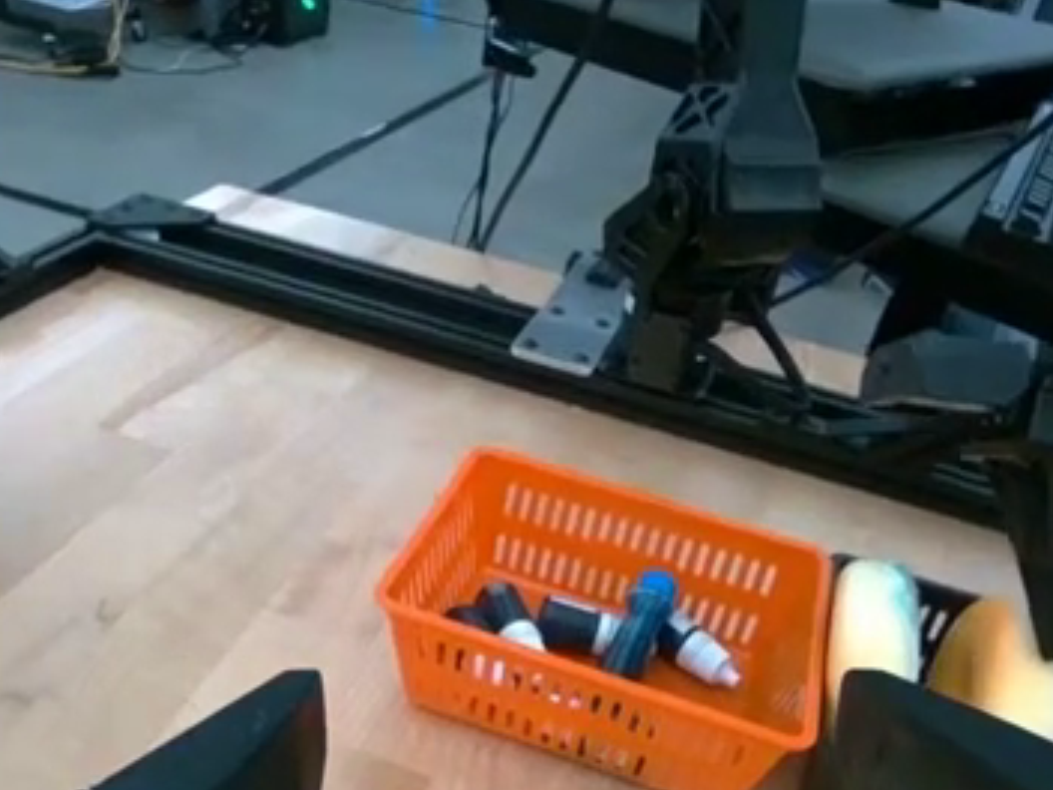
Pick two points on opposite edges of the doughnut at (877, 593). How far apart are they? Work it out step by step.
True size ≈ 2.8 cm
Edges: (830, 641), (919, 641)
Size in the image = 919 − 830 = 89 px
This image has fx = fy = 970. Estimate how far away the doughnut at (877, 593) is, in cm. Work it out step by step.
Distance = focal length × true size / size in the image = 970 × 2.8 / 89 = 30.5 cm
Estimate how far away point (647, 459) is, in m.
0.533
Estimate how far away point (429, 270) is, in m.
0.679
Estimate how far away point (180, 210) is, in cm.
65.4
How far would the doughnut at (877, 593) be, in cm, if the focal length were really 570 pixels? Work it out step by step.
Distance = focal length × true size / size in the image = 570 × 2.8 / 89 = 17.9 cm
